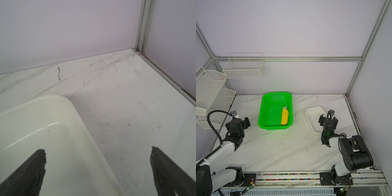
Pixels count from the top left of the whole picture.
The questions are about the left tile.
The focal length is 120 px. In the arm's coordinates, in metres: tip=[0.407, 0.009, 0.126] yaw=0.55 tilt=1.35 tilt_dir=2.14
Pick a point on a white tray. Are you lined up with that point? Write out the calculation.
White tray: pixel (20, 130)
Where the gripper would land if it went straight down: (100, 188)
Gap right in the image ≈ -0.138 m
Gap up in the image ≈ 0.077 m
Image right, in the arm's axes = (cos(yaw), sin(yaw)) = (cos(0.55), sin(0.55)) = (0.853, 0.523)
Image up, in the arm's axes = (-sin(yaw), cos(yaw)) = (-0.523, 0.853)
Move = gap right × image right + gap up × image up = -0.138 × (0.853, 0.523) + 0.077 × (-0.523, 0.853) = (-0.158, -0.006) m
New position = tip + move = (0.407, 0.009) + (-0.158, -0.006) = (0.249, 0.003) m
Length of the move = √((-0.158)² + (-0.006)²) = 0.158 m
Lined up (within 0.02 m)? 0.158 ≥ 0.02, so no
